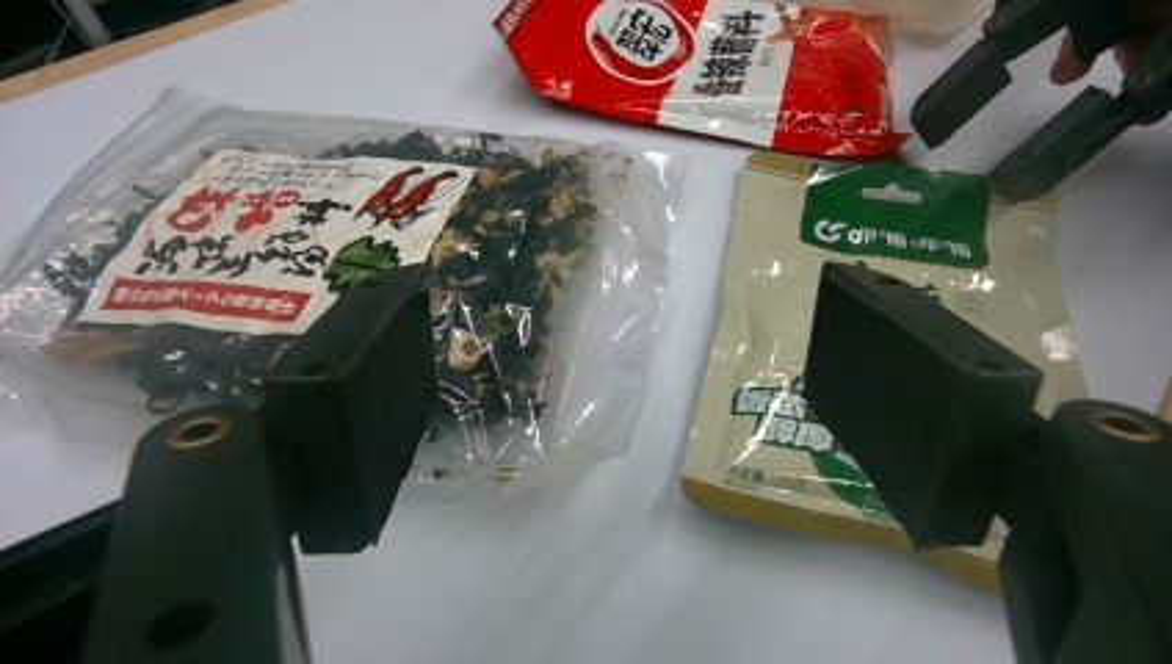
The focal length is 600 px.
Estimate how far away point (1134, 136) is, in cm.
30.5
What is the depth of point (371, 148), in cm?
26.7
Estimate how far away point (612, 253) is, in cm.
24.0
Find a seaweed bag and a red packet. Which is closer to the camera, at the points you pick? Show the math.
Seaweed bag: at (239, 208), depth ≈ 23.4 cm
Red packet: at (755, 73), depth ≈ 32.1 cm
Comparison: 23.4 < 32.1
Closer to the camera: seaweed bag
